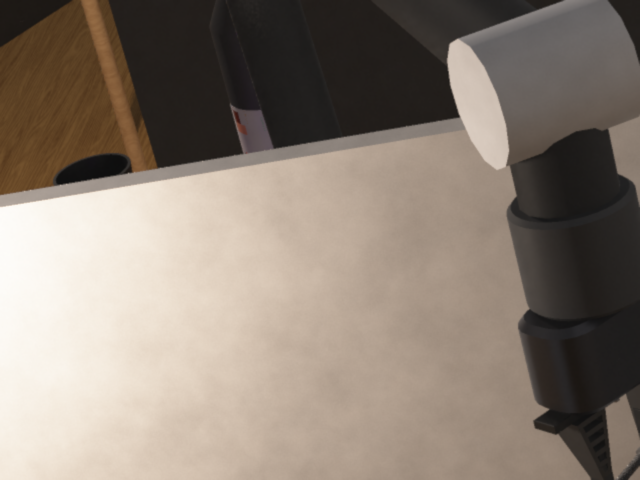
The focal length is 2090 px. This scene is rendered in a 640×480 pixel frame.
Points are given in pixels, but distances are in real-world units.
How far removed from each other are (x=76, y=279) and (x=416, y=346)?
0.759 feet

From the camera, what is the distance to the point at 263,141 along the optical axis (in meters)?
1.978

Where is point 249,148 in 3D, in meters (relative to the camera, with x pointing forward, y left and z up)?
(1.995, 0.067, 0.088)

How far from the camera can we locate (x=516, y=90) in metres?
1.098

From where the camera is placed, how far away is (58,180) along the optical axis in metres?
2.076

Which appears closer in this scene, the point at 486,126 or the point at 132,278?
the point at 486,126

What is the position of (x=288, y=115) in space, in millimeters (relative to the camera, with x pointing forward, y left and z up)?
(1687, 25, 101)

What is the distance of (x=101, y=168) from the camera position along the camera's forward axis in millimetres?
2103

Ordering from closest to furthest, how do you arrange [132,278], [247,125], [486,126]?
[486,126], [132,278], [247,125]

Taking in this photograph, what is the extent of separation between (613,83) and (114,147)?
301.6cm

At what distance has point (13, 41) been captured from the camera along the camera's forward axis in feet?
15.687

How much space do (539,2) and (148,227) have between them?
1097mm

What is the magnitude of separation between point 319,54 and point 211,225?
1.088 m

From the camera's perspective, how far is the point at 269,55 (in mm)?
1676

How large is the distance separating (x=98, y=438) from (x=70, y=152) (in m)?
2.692

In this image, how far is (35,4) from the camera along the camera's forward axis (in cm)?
484.7

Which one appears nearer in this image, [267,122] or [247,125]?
[267,122]

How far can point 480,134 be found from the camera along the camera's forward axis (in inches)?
45.10

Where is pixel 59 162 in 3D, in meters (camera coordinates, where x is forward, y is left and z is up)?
(4.071, 0.509, 0.151)

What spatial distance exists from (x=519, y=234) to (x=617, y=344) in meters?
0.085

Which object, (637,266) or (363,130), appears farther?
(363,130)

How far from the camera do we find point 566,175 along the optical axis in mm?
1131

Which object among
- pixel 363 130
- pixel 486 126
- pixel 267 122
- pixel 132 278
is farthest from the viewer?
pixel 363 130
